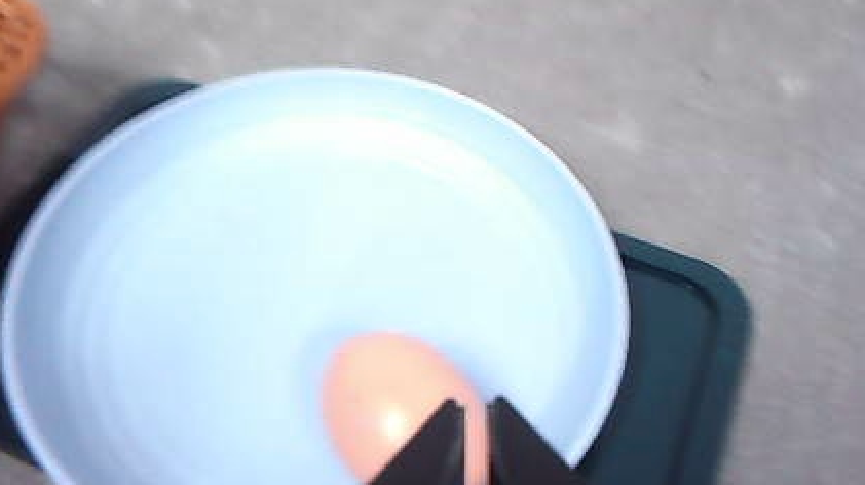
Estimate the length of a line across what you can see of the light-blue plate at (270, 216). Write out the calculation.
Physical size ~ 19.8 cm
Opposite edges: (15, 416), (587, 199)
Apparent size = sqrt((587 - 15)**2 + (416 - 199)**2) = 612 px
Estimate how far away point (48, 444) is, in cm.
26.6
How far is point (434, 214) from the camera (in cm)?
35.8
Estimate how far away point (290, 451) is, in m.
0.296
